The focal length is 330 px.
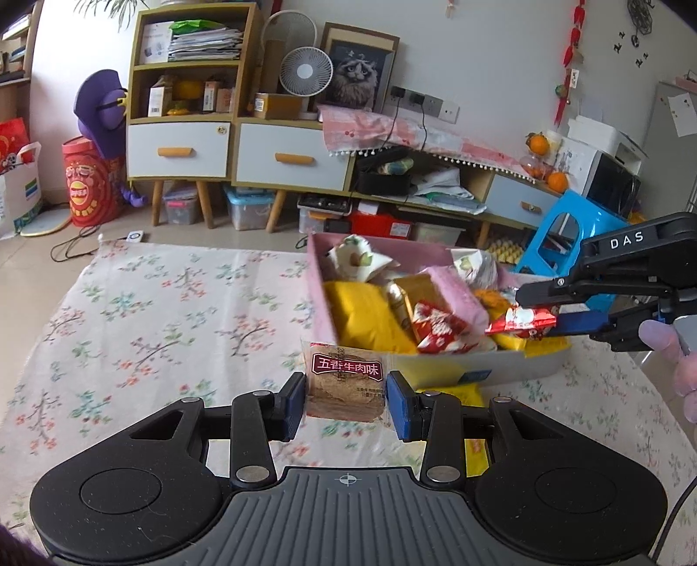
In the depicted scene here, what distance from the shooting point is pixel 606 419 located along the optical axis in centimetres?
26.2

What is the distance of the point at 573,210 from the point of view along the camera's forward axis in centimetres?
96.0

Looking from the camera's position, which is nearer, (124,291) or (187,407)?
(187,407)

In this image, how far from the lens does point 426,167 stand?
1.07 m

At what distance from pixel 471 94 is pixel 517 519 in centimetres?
149.7

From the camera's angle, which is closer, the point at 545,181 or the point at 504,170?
the point at 504,170

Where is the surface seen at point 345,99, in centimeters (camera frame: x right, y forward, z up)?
(-1.5, 107.1, 76.9)

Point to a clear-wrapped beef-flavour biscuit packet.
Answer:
[345,383]

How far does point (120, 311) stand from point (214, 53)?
34.02 inches

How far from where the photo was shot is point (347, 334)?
251 mm

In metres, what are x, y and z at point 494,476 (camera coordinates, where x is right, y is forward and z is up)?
(0.030, 0.056, -0.037)

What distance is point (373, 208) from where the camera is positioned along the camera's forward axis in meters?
1.12

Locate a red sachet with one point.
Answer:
(521,322)

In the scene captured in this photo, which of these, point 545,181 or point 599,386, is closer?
point 599,386

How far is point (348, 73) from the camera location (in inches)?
39.53

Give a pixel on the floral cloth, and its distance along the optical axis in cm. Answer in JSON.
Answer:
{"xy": [153, 305], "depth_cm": 28.4}

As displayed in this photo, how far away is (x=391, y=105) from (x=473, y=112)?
1.247 ft

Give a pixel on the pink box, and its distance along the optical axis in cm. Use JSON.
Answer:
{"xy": [320, 305], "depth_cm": 27.0}

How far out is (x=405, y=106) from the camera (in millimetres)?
1114

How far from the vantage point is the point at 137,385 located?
0.690 ft

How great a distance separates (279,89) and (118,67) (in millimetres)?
689
